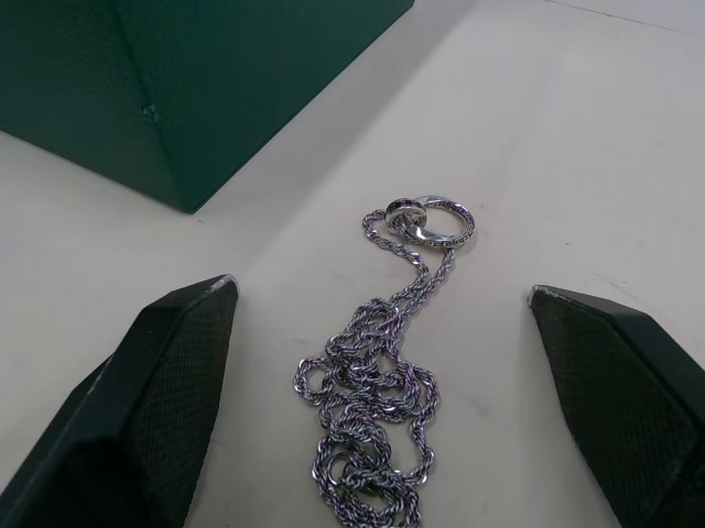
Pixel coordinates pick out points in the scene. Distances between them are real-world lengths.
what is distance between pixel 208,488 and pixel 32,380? Approximately 4.5 cm
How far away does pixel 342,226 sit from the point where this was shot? Approximately 11.9 cm
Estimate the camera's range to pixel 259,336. Approximately 9.8 cm
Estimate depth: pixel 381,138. Approximately 14.5 cm
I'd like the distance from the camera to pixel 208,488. Approximately 7.7 cm
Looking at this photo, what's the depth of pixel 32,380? Approximately 8.8 cm
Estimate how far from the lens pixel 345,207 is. Approximately 12.4 cm
